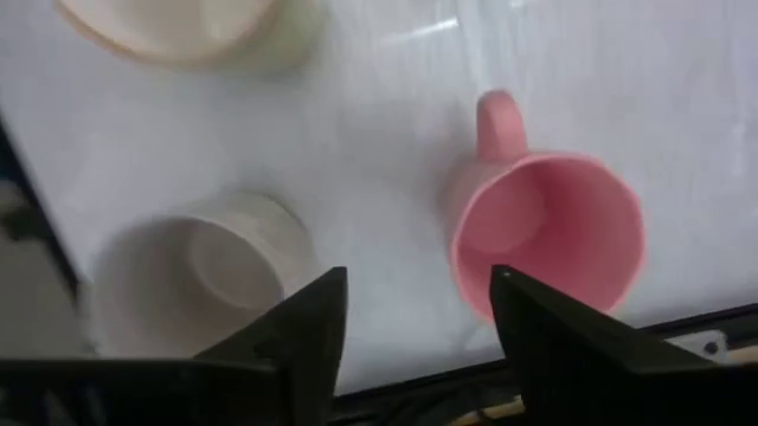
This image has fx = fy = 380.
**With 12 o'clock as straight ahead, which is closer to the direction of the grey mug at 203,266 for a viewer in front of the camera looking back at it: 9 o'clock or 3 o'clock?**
3 o'clock.

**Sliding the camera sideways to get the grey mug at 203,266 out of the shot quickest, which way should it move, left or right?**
Right.

